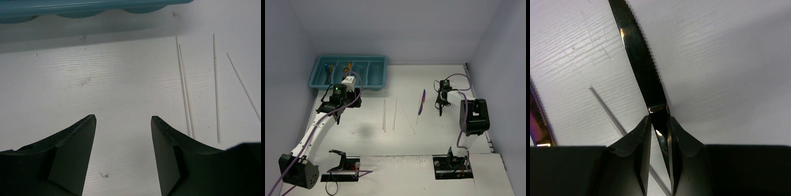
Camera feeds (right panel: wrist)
From where the picture was taken, the point at x=544, y=48 is about 5.2 in away.
Of the point at x=630, y=139 and the black serrated knife seen at x=638, y=53, nearest the camera position is the point at x=630, y=139.
From the lens, the point at x=610, y=30 is about 5.0 in away.
Comparing how far the point at x=753, y=106 and the point at x=764, y=166 are from the camera, the farther is the point at x=753, y=106.
Looking through the camera, the point at x=689, y=124 is about 5.9 in away.
